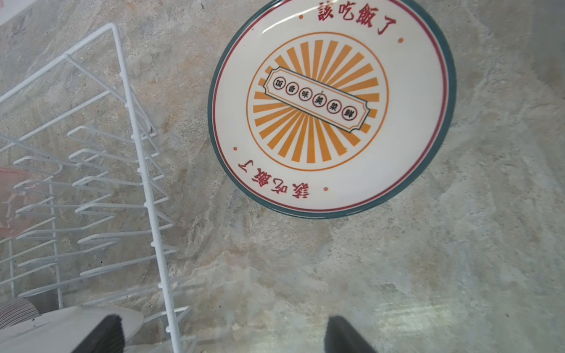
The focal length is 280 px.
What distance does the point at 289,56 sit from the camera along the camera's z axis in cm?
28.2

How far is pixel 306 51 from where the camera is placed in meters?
0.280

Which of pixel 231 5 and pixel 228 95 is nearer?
pixel 228 95

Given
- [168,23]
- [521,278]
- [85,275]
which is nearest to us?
[521,278]

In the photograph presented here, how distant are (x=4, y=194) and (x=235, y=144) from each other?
284 mm

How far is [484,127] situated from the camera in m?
0.263

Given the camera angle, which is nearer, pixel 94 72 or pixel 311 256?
pixel 311 256

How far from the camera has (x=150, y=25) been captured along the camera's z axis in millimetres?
343

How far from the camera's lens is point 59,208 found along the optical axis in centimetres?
32.9

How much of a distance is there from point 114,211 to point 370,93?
11.90 inches

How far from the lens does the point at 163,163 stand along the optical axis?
31.2 centimetres

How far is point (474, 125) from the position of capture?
0.867 ft

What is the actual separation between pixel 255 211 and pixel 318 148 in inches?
3.33

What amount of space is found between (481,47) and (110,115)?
39.4 cm

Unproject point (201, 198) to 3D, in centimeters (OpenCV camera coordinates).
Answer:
(-9.0, 2.2, 29.7)

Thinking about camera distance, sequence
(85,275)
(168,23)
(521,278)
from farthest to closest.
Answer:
(168,23)
(85,275)
(521,278)

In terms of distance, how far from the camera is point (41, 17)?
1.278 ft

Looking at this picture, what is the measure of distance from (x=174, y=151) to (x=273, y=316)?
0.193m

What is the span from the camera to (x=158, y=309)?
11.33 inches

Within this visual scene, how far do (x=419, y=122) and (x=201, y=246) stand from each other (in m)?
0.223

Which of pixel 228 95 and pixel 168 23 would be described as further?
pixel 168 23

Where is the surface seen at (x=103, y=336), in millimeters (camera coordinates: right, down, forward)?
(-51, 43, 73)

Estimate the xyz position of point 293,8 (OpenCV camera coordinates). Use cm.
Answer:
(0.8, -15.1, 27.5)
